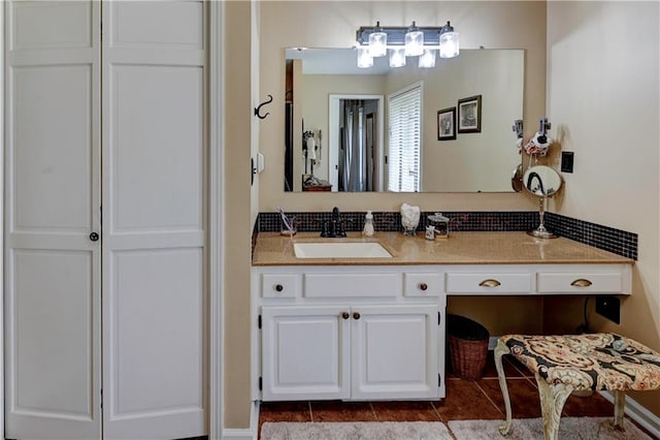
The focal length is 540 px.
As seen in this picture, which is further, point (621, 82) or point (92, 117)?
point (621, 82)

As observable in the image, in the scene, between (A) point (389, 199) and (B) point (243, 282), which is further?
(A) point (389, 199)

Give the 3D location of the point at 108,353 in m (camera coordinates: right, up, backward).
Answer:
(-0.89, -0.54, -2.17)

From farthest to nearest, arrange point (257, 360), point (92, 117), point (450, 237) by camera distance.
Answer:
point (450, 237), point (257, 360), point (92, 117)

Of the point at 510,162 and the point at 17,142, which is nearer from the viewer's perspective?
the point at 17,142

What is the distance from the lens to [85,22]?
2064 mm

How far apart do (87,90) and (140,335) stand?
98 cm

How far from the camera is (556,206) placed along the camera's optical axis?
3.21 m

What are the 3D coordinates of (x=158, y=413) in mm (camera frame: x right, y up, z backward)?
(-710, -800, -2229)

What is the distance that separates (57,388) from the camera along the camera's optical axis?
2.19 m

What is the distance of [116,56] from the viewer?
2068 millimetres

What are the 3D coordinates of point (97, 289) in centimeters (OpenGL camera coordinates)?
(-92, -28, -213)

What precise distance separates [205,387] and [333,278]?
2.36 ft

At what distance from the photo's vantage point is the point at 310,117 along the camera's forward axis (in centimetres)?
319

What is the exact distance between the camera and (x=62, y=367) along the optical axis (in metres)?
2.18

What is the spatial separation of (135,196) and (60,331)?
2.05 feet

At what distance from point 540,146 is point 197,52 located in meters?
2.03

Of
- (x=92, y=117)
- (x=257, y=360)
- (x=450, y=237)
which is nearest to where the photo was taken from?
(x=92, y=117)

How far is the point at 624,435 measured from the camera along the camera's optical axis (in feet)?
7.75

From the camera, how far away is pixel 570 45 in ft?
9.80

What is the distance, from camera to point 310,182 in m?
3.25

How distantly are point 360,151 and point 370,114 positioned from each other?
0.23m

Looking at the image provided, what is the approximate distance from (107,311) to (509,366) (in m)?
2.26
